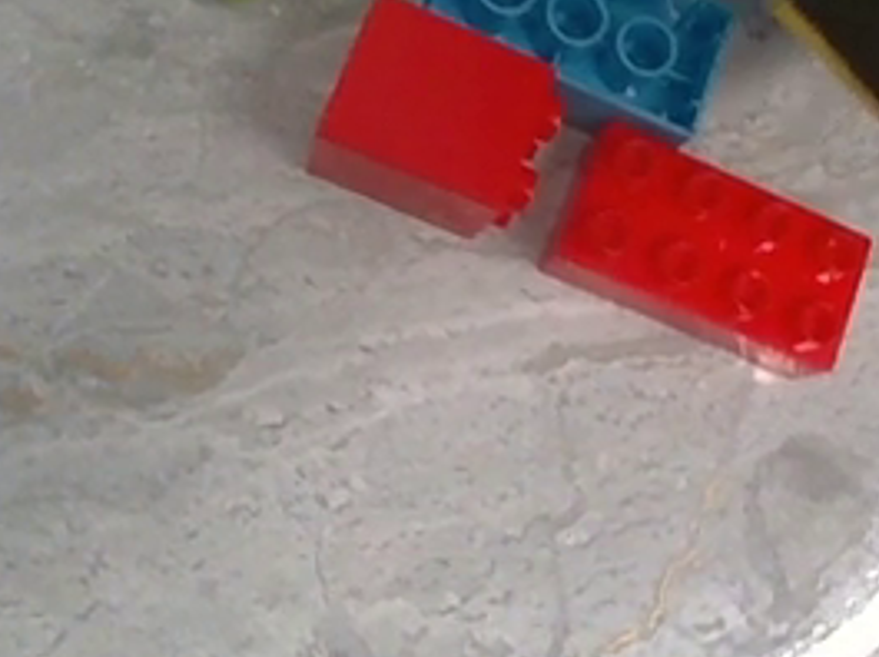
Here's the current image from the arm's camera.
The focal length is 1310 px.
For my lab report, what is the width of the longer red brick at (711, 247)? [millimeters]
Something like 34 mm.
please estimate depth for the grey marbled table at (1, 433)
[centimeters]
About 24.8 cm.
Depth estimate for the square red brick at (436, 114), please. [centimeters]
25.0 cm from the camera.
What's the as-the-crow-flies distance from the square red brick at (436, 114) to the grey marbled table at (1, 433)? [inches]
4.1 in or so.
